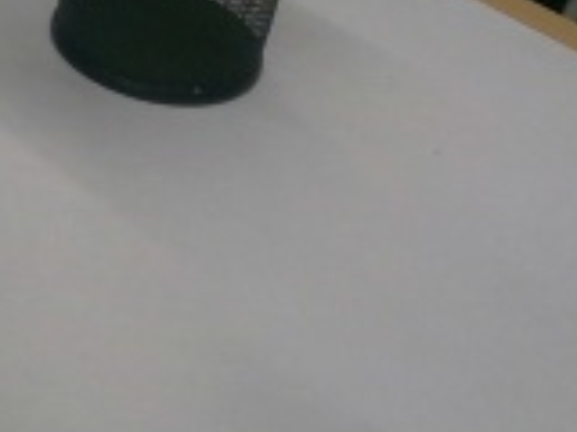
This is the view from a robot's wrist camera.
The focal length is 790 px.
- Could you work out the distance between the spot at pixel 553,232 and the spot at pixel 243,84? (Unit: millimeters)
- 125mm
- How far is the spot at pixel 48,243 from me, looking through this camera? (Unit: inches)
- 8.4in
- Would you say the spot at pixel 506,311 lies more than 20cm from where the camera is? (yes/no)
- yes
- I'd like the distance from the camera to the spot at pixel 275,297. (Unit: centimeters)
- 22.4cm
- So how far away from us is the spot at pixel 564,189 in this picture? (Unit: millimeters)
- 312mm
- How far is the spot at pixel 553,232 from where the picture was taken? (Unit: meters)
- 0.289m
